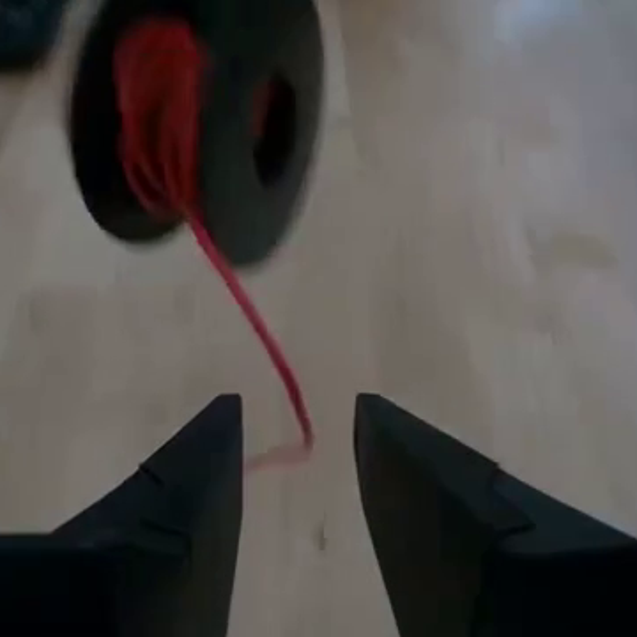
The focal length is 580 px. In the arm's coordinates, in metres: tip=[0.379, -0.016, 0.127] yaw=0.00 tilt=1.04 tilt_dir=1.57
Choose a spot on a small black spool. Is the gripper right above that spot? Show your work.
Small black spool: at (257, 34)
Where the gripper would land: (268, 589)
Offset right in the image ≈ -0.008 m
Offset up in the image ≈ 0.067 m
Image right, in the arm's axes = (cos(yaw), sin(yaw)) = (cos(0.00), sin(0.00)) = (1.000, 0.000)
Image up, in the arm's axes = (-sin(yaw), cos(yaw)) = (0.000, 1.000)
Move = offset right · image right + offset up · image up = -0.008 · (1.000, 0.000) + 0.067 · (0.000, 1.000) = (-0.008, 0.067) m
New position = tip + move = (0.379, -0.016) + (-0.008, 0.067) = (0.371, 0.051) m
Length of the move = √((-0.008)² + 0.067²) = 0.067 m
Lined up (within 0.02 m)? 0.067 ≥ 0.02, so no
